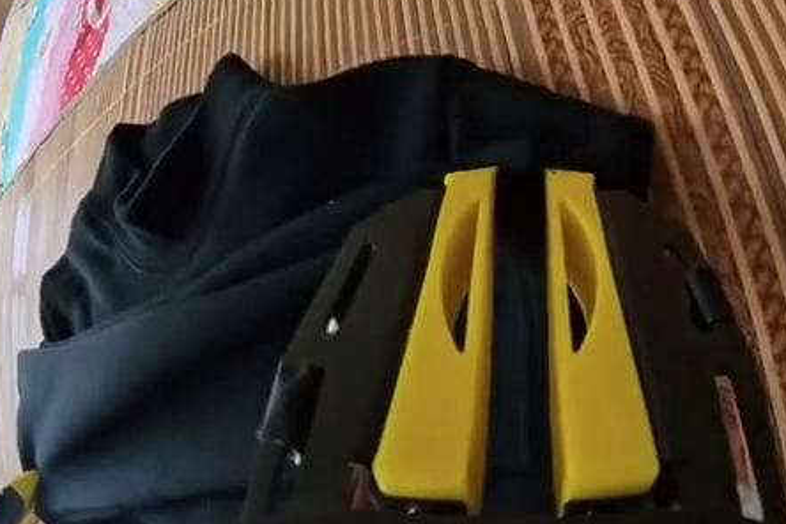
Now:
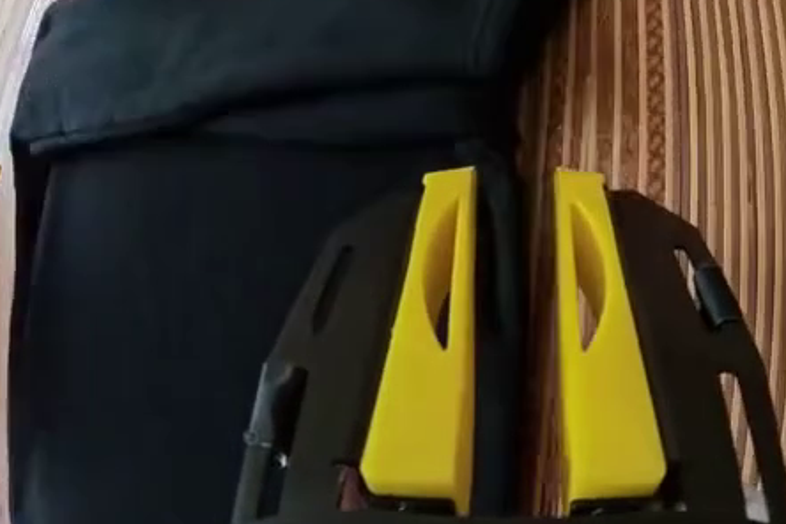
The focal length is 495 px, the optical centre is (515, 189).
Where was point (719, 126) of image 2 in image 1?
out of view
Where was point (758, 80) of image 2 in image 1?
out of view
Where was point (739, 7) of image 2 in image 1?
out of view
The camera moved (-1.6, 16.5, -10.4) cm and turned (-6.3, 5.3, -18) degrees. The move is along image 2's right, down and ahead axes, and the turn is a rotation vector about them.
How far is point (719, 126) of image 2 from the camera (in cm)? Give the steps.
Same point in image 1: out of view, so can't triangulate
Depth ~ 26.5 cm
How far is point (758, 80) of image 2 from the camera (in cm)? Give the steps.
Same point in image 1: out of view, so can't triangulate
Depth ~ 26.5 cm
